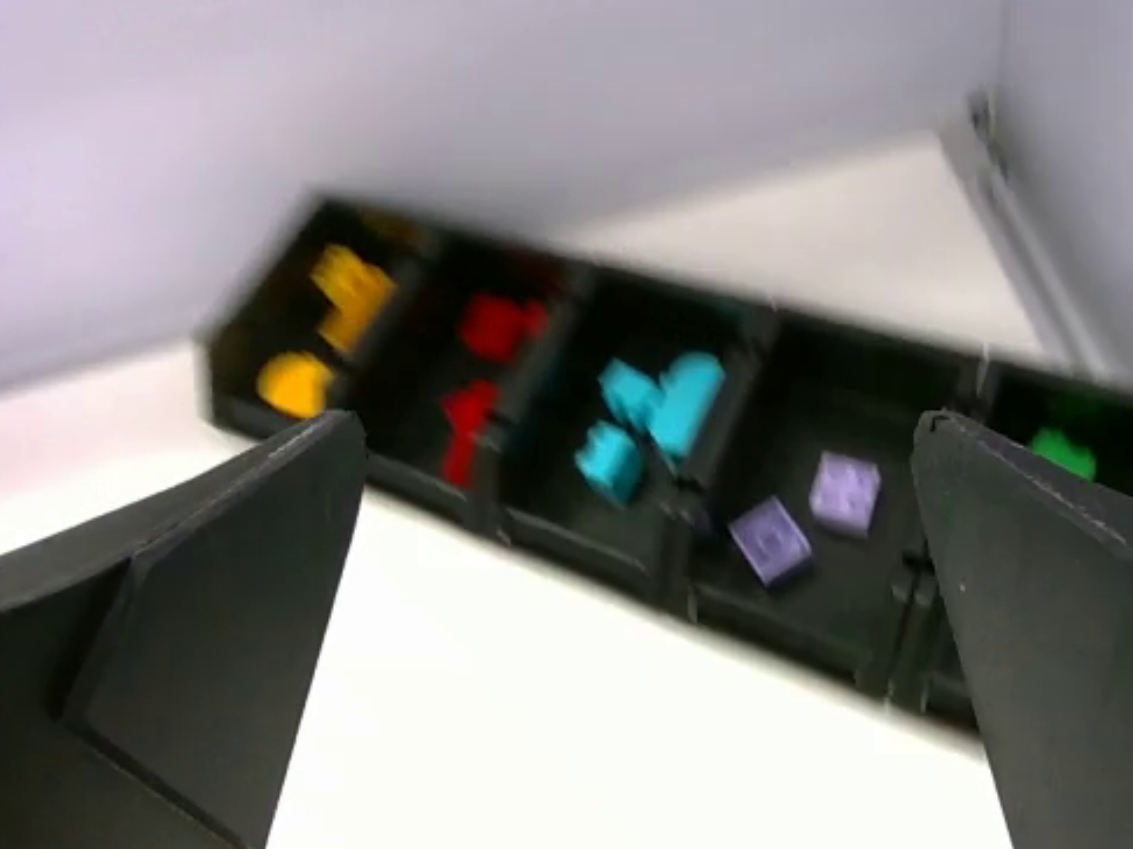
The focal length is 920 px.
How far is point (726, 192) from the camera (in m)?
0.698
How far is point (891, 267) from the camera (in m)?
0.621
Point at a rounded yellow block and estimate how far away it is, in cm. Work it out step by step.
Pixel: (297, 376)
Opposite edges: (285, 411), (304, 353)
Span in pixels = √((304 − 285)² + (411 − 353)²) = 61 px
Physical span ≈ 4.4 cm
Depth = focal length × physical span ÷ span in pixels = 920 × 4.4 ÷ 61 = 66.4 cm
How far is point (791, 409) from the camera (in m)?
0.560
